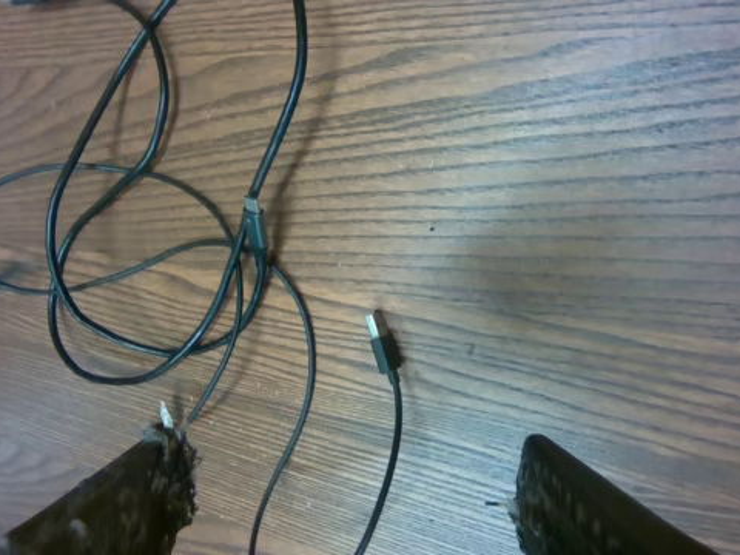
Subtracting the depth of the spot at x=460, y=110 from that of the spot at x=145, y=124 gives 6.6 centimetres.
